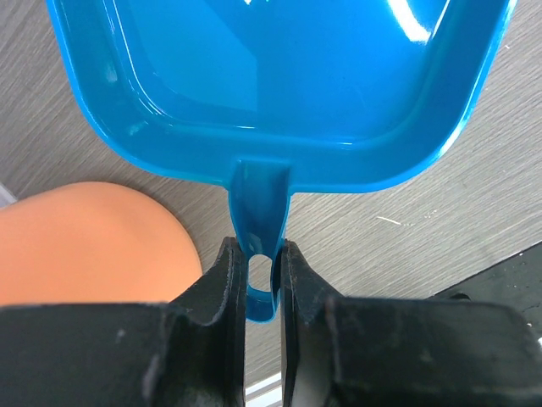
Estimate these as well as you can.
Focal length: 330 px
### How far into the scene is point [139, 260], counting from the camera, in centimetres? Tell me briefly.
The depth of point [139, 260] is 26.5 cm.

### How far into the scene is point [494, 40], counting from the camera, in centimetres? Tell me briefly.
The depth of point [494, 40] is 8.2 cm.

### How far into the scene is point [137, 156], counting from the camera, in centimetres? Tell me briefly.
The depth of point [137, 156] is 10.7 cm.

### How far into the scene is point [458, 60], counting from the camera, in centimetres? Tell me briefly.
The depth of point [458, 60] is 9.3 cm.

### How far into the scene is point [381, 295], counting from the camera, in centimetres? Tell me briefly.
The depth of point [381, 295] is 35.8 cm.

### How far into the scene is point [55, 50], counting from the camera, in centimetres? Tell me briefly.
The depth of point [55, 50] is 31.0 cm.

